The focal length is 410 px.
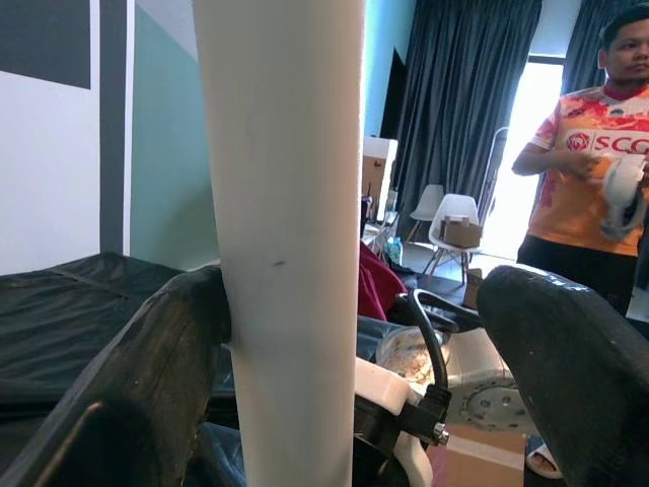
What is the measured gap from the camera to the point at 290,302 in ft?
0.271

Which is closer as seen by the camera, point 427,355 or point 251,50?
point 251,50

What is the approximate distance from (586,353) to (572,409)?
0.034 ft

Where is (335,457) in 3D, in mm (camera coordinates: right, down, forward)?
(2, 55, 105)

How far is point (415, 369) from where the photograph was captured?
229 millimetres

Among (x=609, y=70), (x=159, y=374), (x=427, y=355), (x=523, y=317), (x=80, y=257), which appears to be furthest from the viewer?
(x=609, y=70)

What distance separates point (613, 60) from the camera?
1218mm

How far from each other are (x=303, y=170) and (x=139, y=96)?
3.209ft

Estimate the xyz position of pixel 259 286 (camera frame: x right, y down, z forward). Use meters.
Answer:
(-0.014, 0.009, 0.083)

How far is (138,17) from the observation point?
2.815ft

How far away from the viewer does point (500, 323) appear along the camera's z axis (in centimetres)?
9.1

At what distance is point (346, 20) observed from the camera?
2.72 inches

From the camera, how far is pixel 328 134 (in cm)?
7.3

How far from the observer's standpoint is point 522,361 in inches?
3.21

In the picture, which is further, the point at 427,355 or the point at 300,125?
the point at 427,355

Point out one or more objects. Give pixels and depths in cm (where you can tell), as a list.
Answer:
- leg (285, 232): 7.7 cm
- orange shirt (570, 211)

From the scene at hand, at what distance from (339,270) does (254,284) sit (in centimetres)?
1.8
